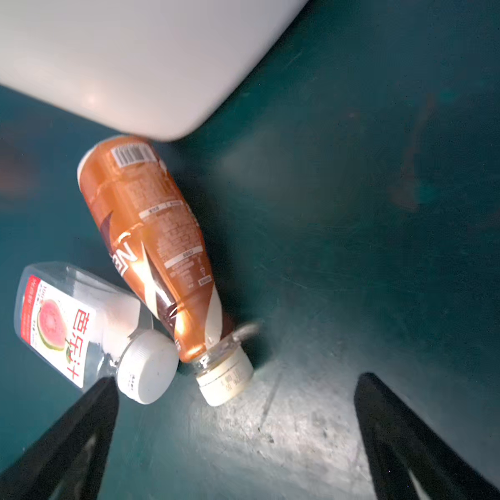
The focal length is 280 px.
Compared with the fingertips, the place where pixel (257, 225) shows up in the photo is higher.
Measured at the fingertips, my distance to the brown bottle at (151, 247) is 0.087 m.
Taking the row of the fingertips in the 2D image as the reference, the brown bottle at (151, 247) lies above it.
